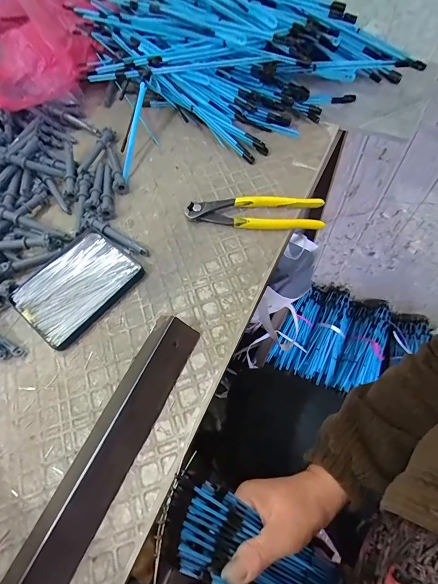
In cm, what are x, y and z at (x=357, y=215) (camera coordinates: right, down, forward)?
(35.1, -19.4, 84.0)

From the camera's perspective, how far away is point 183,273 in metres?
0.38

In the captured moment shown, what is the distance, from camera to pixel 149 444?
29.9 centimetres

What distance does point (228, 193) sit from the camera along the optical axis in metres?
0.44

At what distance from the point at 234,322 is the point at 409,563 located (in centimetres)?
22.3

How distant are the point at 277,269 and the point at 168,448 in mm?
803

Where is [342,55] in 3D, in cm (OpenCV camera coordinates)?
(19.2, -36.7, 51.5)

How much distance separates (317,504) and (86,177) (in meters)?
0.46

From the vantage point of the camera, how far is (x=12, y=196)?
442 millimetres

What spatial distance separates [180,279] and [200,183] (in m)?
0.15

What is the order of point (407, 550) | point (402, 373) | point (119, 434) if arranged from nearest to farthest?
point (407, 550), point (119, 434), point (402, 373)

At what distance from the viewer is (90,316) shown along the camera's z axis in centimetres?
36.3

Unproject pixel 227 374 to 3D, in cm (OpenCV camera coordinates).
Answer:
(2.8, 26.2, 105.9)

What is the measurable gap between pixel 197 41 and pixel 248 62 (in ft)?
0.29

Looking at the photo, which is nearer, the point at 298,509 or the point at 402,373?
the point at 298,509

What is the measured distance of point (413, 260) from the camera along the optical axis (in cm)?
87.3

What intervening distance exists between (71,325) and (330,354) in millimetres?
855

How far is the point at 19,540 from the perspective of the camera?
0.891 feet

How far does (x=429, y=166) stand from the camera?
0.65 metres

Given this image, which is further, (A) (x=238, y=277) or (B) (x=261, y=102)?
(B) (x=261, y=102)

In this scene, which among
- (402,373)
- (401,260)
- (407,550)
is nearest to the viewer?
(407,550)

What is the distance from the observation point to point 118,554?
26.1 cm

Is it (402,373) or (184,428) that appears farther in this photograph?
(402,373)
